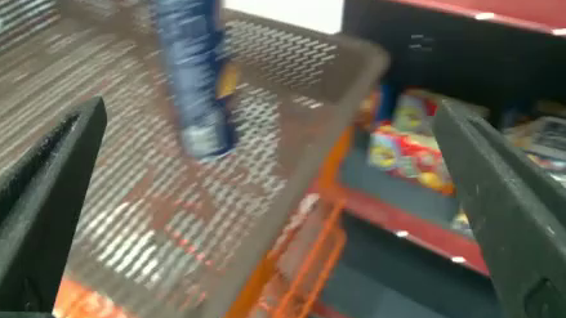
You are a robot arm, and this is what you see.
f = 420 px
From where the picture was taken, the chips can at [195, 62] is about 35.6 centimetres away.
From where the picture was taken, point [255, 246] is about 31.9 centimetres away.
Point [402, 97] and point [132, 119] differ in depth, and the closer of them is point [132, 119].
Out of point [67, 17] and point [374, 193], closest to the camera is point [67, 17].
